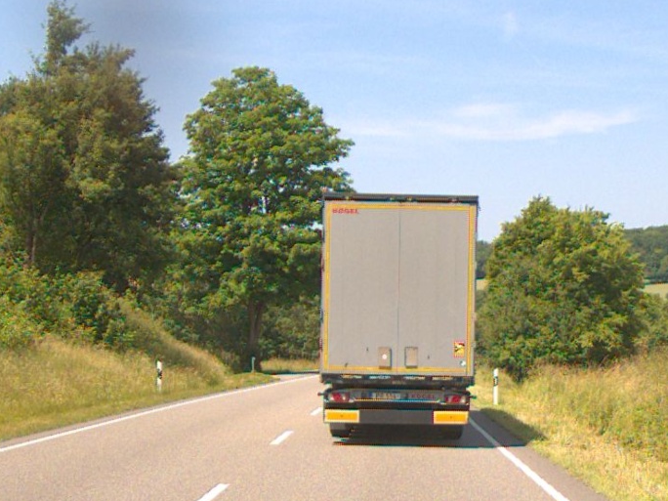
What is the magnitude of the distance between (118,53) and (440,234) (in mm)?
48794

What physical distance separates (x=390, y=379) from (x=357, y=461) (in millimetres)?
2877

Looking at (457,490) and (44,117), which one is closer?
(457,490)

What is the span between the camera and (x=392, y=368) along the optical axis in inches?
978

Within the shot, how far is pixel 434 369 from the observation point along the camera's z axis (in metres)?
24.8

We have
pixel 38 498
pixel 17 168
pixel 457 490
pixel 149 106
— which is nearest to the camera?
pixel 38 498

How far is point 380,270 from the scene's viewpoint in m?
24.9

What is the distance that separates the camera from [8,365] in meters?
43.0

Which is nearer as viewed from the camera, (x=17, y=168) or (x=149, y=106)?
(x=17, y=168)

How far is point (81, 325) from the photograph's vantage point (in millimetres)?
62949

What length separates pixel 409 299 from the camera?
979 inches

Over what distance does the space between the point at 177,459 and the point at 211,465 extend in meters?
1.01

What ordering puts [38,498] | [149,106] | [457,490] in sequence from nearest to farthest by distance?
[38,498] < [457,490] < [149,106]

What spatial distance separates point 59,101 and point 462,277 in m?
47.3

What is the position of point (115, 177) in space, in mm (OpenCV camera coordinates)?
(-8866, -2803, 65166)

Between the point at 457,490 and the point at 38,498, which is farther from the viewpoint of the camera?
the point at 457,490

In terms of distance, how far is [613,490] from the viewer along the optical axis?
1715cm

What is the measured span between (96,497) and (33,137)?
50028 mm

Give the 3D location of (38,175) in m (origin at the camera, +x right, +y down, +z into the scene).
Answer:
(-12.21, -2.94, 66.46)

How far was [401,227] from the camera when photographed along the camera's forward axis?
25.0m

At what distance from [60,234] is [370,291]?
4339 cm

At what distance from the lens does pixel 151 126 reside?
72102 millimetres

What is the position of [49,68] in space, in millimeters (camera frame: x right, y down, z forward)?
(-12076, -7326, 68491)
